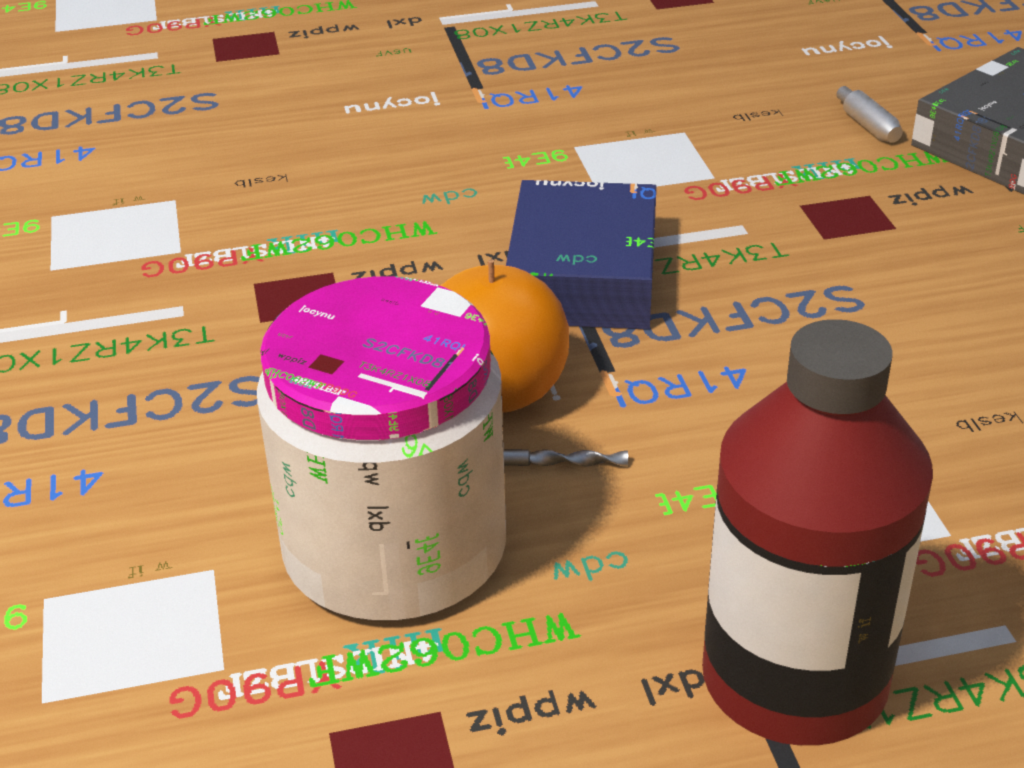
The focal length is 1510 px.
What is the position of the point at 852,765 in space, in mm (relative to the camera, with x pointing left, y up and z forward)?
(-114, -128, 508)

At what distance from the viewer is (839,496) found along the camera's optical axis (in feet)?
1.484

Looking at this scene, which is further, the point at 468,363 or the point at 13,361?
the point at 13,361

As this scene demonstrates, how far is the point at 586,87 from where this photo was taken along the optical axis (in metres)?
0.897

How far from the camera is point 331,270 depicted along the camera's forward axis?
0.749 meters

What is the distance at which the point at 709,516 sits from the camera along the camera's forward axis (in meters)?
0.605

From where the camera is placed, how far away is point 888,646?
0.498 meters

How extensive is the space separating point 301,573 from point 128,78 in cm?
46.7

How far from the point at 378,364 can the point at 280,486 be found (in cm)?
6.1

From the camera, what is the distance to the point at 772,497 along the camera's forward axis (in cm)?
45.9

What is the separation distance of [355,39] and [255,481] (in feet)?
1.368

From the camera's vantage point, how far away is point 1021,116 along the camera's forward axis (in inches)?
31.41

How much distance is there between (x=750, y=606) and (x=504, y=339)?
179 millimetres

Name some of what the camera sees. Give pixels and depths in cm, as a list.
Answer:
- bottle (815, 543): 45.7 cm
- jar (384, 446): 50.9 cm

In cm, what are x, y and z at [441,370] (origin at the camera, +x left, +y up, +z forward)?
(2.4, 0.5, 51.5)

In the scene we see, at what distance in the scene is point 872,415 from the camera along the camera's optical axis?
454mm

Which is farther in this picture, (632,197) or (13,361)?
(632,197)

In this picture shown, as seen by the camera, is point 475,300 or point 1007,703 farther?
point 475,300
